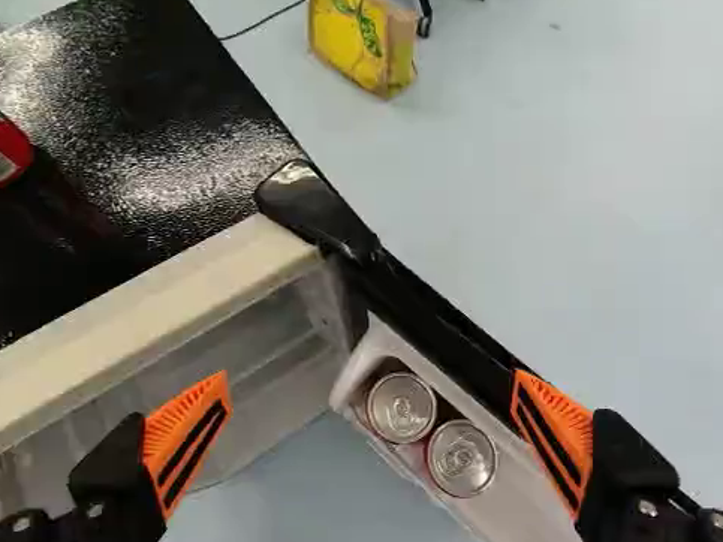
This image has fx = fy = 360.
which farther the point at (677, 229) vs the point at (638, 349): point at (677, 229)
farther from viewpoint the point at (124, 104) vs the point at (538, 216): point at (538, 216)
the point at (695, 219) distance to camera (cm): 118
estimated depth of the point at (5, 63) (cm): 35
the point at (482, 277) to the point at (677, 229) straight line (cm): 69
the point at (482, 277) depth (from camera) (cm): 110
